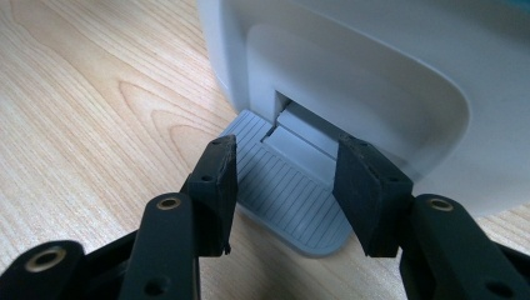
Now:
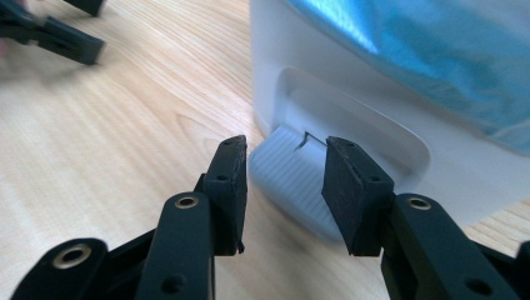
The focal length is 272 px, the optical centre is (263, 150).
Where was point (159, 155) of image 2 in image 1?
[92, 135]
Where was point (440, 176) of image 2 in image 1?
[483, 148]
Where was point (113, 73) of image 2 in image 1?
[36, 32]
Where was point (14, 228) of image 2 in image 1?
out of view
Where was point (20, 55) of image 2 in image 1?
out of view
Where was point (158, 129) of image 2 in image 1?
[92, 101]
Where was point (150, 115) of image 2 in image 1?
[84, 84]
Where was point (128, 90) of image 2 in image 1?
[56, 53]
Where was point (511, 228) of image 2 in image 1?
out of view
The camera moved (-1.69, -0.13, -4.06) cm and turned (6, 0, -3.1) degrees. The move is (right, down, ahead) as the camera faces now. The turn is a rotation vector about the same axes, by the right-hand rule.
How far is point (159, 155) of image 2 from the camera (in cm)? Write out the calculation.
Same point in image 1: (92, 135)
Lens distortion: small
Corrected for the turn = (92, 135) rotated by (-6, 0, 3.1) degrees = (93, 154)
Shift in x = 93 − 159 = -66 px
Pixels from centre = 93 − 263 = -170 px
Depth = (focal length × move right − pixels from centre × move ahead) ÷ shift = (272 × (-1.69) − (-170) × (-4.06)) ÷ (-66) = (-459.68 − 690.2) ÷ (-66) = -1149.88 ÷ (-66) = 17.4 cm
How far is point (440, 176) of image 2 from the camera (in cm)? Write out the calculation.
Same point in image 1: (483, 148)
Lens distortion: small
Corrected for the turn = (483, 148) rotated by (-6, 0, 3.1) degrees = (484, 189)
Shift in x = 484 − 440 = 44 px
Pixels from centre = 484 − 263 = 221 px
Depth = (focal length × move right − pixels from centre × move ahead) ÷ shift = (272 × (-1.69) − 221 × (-4.06)) ÷ 44 = (-459.68 − (-897.26)) ÷ 44 = 437.58 ÷ 44 = 9.9 cm
